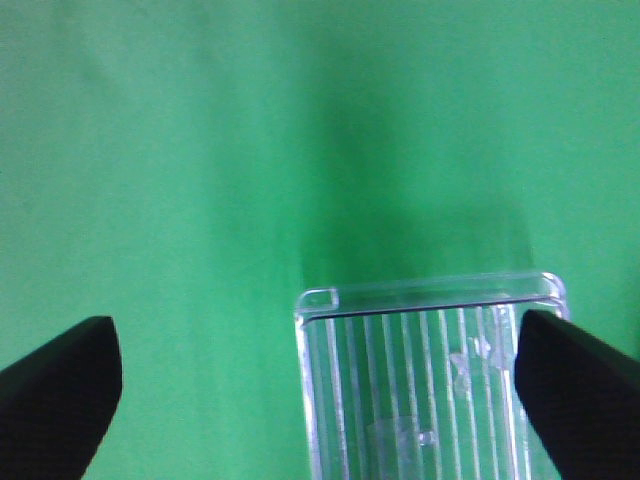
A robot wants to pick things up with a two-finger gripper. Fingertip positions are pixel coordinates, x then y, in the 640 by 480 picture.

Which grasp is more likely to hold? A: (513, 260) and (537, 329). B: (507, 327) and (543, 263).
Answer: A

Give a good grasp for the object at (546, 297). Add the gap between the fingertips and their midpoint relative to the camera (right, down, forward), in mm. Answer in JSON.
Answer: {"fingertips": [[514, 271], [537, 322]], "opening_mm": 32, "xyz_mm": [120, 46, 288]}

